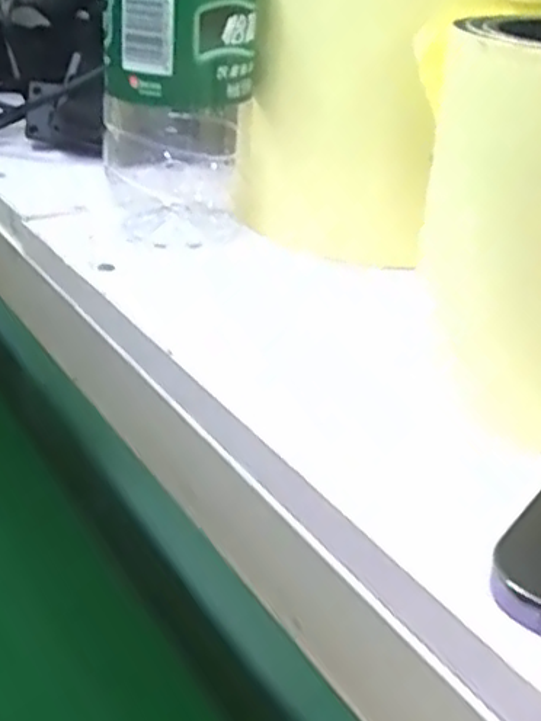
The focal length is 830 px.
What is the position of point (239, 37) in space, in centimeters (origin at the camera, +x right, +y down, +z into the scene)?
(-1.2, -13.0, 32.0)

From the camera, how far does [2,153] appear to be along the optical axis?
18.77 inches

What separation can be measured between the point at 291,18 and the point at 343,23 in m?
0.023

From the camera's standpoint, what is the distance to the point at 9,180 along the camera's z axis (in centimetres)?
42.9

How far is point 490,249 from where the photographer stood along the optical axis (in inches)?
9.27

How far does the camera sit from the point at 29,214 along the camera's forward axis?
1.267 ft

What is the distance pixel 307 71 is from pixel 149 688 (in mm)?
894

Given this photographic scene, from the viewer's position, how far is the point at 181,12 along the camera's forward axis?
0.305 metres

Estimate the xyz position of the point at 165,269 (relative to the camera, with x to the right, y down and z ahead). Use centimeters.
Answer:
(-4.5, -3.9, 35.2)

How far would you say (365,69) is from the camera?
330mm

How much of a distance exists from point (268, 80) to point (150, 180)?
0.239 ft

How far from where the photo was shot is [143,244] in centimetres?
36.0

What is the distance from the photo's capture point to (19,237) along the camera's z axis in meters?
0.395

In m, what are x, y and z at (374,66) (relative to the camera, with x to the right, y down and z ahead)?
(0.042, -0.120, 0.329)

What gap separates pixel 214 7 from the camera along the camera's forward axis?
0.306 meters

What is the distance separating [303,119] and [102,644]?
83.7 centimetres
